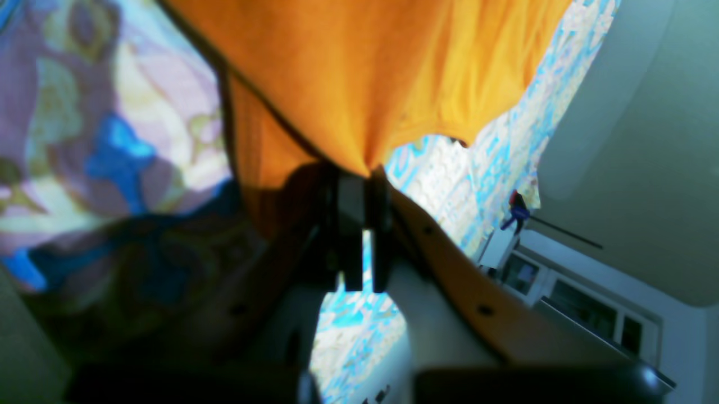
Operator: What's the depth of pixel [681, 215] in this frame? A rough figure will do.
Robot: It's 64 centimetres away.
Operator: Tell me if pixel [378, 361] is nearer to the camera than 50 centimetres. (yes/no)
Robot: Yes
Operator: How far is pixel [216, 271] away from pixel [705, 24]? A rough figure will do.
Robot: Close to 87 centimetres.
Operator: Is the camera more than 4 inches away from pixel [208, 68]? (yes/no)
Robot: No
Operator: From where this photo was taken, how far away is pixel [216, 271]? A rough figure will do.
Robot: It's 10 centimetres away.
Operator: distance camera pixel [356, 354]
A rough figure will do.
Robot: Roughly 30 centimetres.
